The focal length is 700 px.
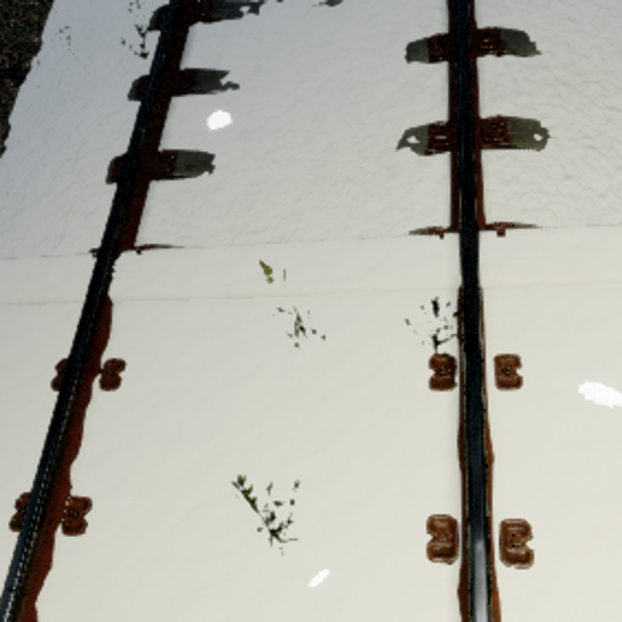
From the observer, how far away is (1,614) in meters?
3.02

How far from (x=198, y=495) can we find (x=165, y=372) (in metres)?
0.75

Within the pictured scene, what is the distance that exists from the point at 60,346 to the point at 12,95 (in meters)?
2.83

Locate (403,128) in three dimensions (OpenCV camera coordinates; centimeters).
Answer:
(55, -111, 449)

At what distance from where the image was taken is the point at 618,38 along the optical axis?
4779 millimetres

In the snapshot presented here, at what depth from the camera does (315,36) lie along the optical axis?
17.0 feet

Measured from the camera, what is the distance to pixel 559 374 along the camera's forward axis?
3.38 meters

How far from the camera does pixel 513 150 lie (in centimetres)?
427

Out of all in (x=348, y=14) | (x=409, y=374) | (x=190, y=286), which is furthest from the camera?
(x=348, y=14)

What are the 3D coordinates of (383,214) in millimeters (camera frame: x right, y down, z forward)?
(402, -544, 4171)

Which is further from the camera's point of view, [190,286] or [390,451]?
[190,286]

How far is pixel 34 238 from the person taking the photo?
4.63m

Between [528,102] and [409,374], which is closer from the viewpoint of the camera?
[409,374]

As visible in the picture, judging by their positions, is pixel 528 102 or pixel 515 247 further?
pixel 528 102

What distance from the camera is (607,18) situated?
4.88m

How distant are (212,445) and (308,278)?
1069 mm

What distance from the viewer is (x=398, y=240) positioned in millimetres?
3939

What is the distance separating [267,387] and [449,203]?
1.50 meters

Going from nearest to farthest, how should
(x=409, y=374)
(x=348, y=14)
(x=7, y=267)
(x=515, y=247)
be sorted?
(x=409, y=374), (x=515, y=247), (x=7, y=267), (x=348, y=14)

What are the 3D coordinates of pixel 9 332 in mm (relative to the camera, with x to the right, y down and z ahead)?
(-1842, 144, 4143)

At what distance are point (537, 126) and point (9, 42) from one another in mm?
4545

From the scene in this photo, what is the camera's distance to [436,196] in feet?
13.6

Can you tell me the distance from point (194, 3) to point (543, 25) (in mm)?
2598
